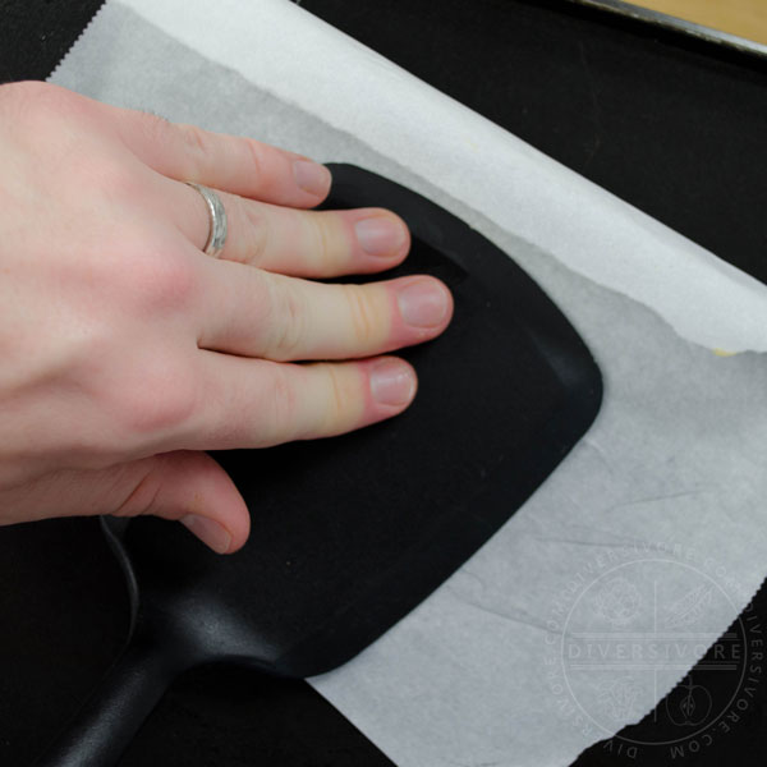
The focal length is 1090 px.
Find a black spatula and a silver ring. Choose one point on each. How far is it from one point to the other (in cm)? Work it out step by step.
Black spatula: at (356, 492), depth ≈ 34.0 cm
Silver ring: at (215, 220), depth ≈ 30.9 cm
Gap in the image plane ≈ 8.9 cm
Depth gap = 34.0 − 30.9 = 3.1 cm
Distance = √(gap in the image plane² + depth gap²) = √(8.9² + 3.1²) = 9.4 cm
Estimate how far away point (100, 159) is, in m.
0.286
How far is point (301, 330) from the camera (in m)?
0.315
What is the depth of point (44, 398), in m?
0.276
